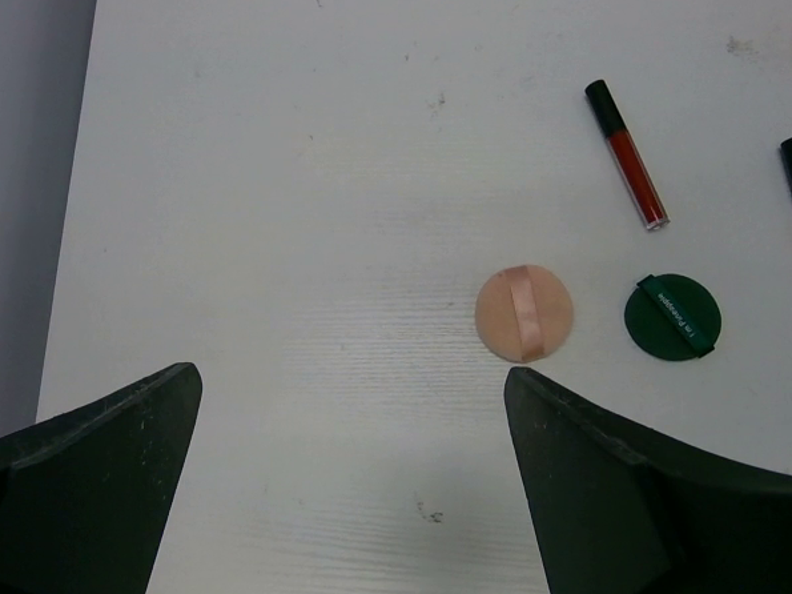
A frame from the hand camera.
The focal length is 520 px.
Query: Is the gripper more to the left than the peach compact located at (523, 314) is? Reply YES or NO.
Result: YES.
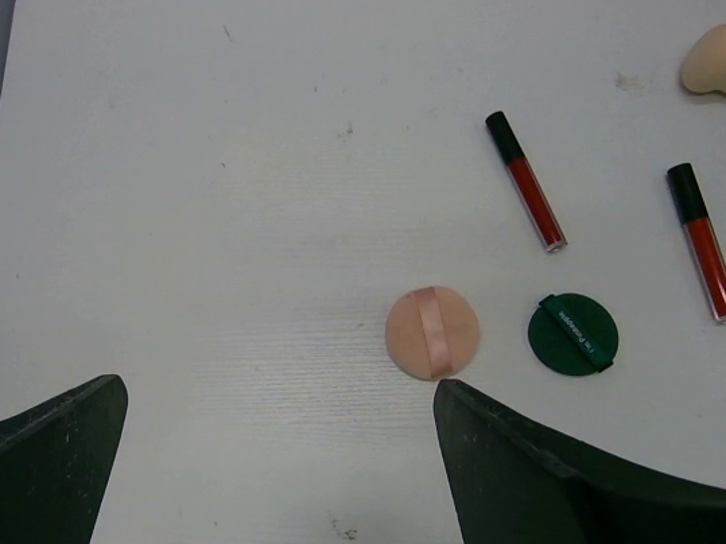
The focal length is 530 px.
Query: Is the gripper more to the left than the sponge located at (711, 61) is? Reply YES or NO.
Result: YES.
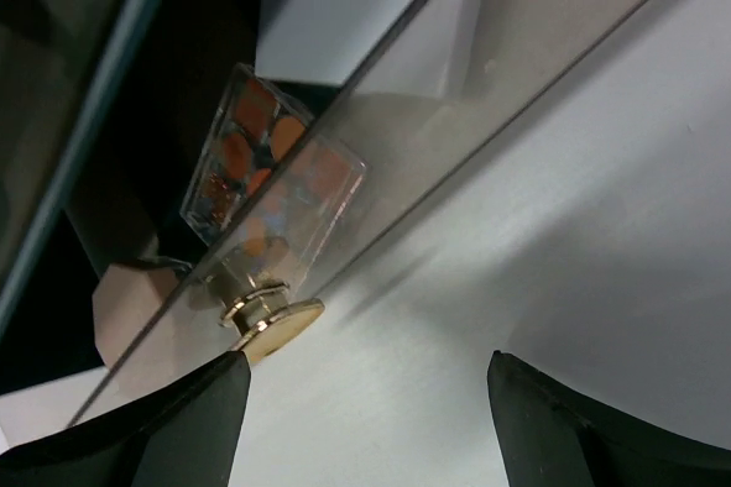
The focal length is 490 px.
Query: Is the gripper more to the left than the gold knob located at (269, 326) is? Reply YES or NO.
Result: NO.
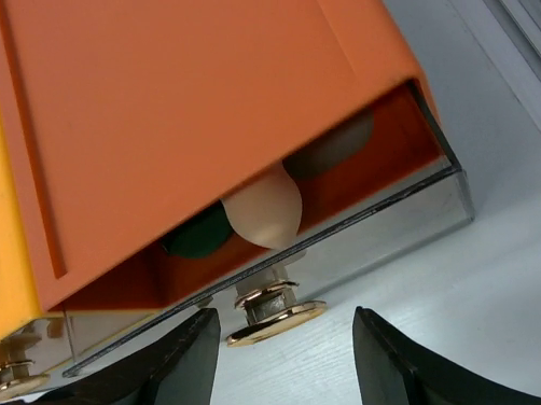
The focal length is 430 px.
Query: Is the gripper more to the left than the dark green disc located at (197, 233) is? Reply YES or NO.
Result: NO.
